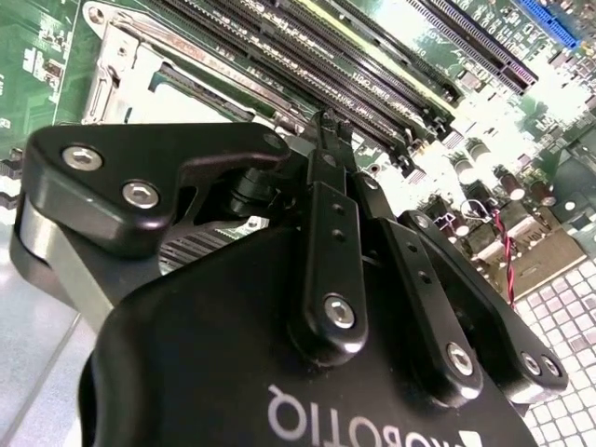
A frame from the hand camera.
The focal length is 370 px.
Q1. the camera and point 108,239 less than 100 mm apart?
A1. Yes.

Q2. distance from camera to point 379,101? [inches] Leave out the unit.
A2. 5.8

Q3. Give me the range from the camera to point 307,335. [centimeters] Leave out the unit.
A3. 6.7

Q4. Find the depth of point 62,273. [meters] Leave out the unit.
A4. 0.077

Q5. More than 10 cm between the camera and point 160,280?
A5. No.

